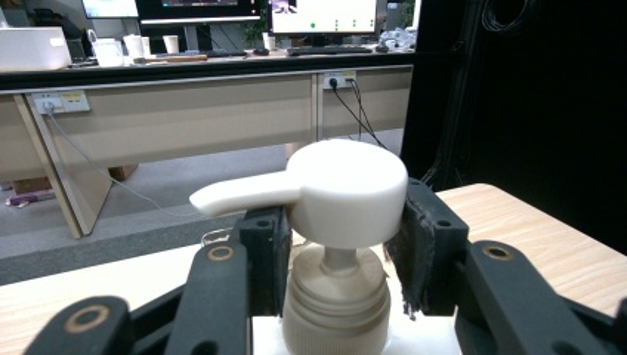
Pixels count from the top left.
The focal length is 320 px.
> what's the real distance the spot at pixel (x=22, y=67) to the spot at pixel (x=156, y=33)
Measure in feet. No need to be exact.
2 feet.
> what's the real distance the spot at pixel (x=181, y=99) to the spot at pixel (x=357, y=117)
Measure in feet. No need to be exact.
3 feet.
> what's the real distance the spot at pixel (x=80, y=182) to the spot at pixel (x=527, y=215)
Measure in feet. No need to be exact.
6 feet.
> The spot at pixel (x=527, y=215) vs the spot at pixel (x=156, y=33): is the first one nearer the camera?
Yes.
> I'm checking: the spot at pixel (x=181, y=99) further than 10 feet from the camera?
No.
> What's the camera depth reading for the spot at pixel (x=357, y=117) in feet? No need to be exact.
6 feet.
> Given the spot at pixel (x=22, y=67) and the spot at pixel (x=80, y=182), return the one farther from the camera.
The spot at pixel (x=80, y=182).
> distance camera the spot at pixel (x=80, y=231)
Measure in feet. No need to be exact.
5 feet.
